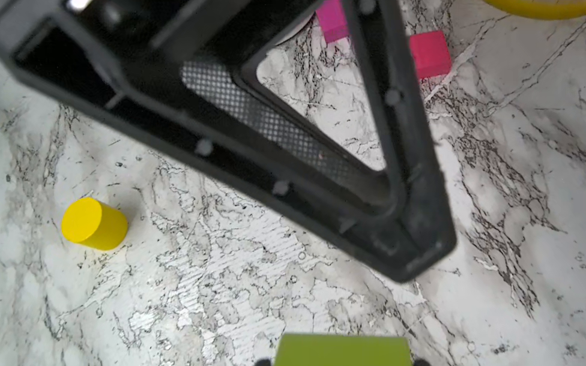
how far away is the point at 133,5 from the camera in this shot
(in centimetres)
6.6
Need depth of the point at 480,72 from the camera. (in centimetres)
29.8
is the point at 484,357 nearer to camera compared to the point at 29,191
yep
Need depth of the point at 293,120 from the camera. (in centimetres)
11.2
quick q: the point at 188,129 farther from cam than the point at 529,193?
nope
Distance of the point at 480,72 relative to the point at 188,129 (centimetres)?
28.6
